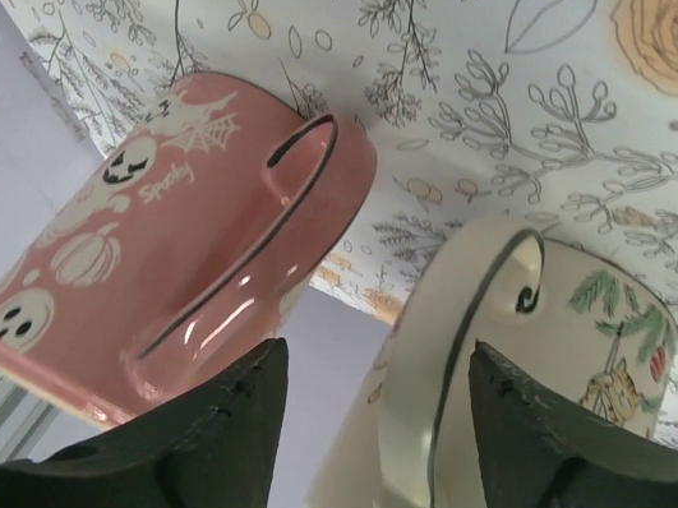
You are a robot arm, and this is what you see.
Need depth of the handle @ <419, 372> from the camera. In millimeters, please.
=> Approximately 121 millimeters.
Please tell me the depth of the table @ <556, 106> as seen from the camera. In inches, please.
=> The camera is 5.3 inches from the table @ <556, 106>.
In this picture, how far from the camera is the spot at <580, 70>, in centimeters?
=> Close to 12.3 centimeters.
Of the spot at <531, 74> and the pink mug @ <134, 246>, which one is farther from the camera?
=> I'd go with the pink mug @ <134, 246>.
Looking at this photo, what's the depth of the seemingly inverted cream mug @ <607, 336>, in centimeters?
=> Close to 16.3 centimeters.
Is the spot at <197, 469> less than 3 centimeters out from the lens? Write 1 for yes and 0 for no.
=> 0
